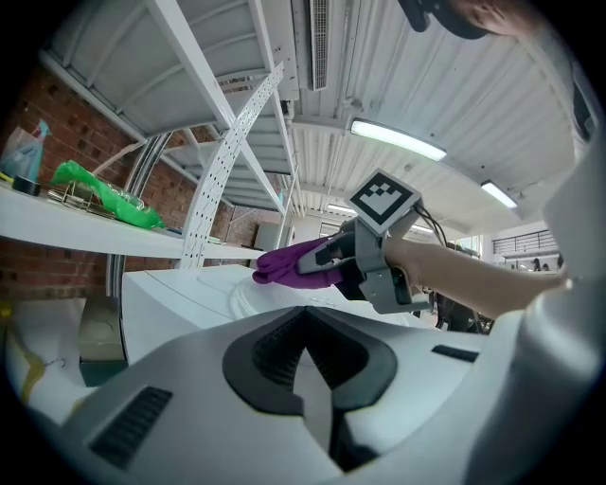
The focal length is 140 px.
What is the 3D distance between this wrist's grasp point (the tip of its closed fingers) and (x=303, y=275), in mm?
107

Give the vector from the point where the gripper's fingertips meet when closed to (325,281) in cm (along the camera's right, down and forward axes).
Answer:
(2.6, 1.0, 9.5)

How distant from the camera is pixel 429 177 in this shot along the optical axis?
2016 mm

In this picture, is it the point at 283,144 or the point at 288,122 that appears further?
the point at 288,122

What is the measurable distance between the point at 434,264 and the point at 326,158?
281.3cm

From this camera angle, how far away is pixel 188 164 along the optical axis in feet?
2.339

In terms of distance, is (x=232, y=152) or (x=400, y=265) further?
(x=232, y=152)

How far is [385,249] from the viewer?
140 millimetres

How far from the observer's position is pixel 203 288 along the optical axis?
15.9 centimetres

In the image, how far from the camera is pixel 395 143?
127.1 cm

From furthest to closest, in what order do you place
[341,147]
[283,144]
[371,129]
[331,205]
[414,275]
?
[331,205]
[341,147]
[371,129]
[283,144]
[414,275]

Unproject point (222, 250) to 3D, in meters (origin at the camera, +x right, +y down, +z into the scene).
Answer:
(-0.318, 0.046, 0.532)

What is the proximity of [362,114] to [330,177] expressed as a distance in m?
1.672

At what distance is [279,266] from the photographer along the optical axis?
22.7 centimetres

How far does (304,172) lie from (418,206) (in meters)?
3.315

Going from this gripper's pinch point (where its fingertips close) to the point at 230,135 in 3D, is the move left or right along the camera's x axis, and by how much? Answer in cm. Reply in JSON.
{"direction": "left", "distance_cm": 24.2}

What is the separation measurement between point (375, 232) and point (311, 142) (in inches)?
101.45

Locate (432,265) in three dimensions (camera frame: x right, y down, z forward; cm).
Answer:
(14.5, 3.0, 12.6)

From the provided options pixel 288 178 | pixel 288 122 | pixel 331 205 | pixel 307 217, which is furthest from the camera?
pixel 307 217

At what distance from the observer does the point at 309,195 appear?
3800 millimetres

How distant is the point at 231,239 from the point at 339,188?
2.818 m

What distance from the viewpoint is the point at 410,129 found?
52.01 inches

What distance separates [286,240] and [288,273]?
78.94 inches

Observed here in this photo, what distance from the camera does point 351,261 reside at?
0.177 metres

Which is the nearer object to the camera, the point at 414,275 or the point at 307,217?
the point at 414,275

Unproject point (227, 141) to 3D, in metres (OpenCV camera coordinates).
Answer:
(-0.240, -0.315, 0.379)

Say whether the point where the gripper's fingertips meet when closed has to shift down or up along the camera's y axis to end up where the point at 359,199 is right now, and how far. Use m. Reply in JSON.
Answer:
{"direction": "up", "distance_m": 0.100}
